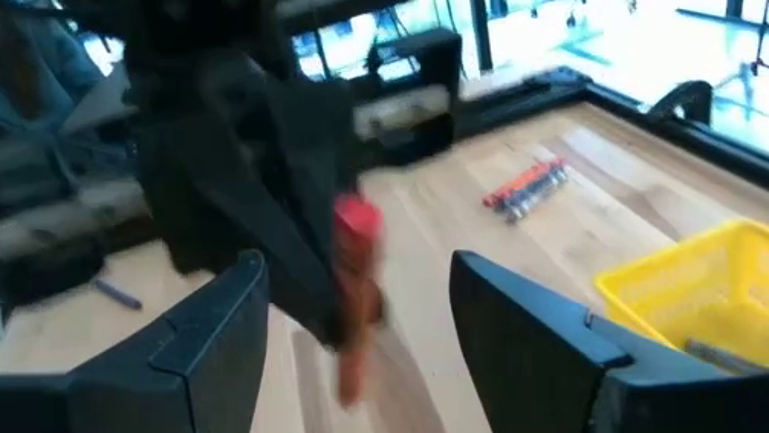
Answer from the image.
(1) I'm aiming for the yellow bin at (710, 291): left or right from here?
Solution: right
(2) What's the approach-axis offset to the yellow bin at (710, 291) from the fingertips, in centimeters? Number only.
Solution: 17.8
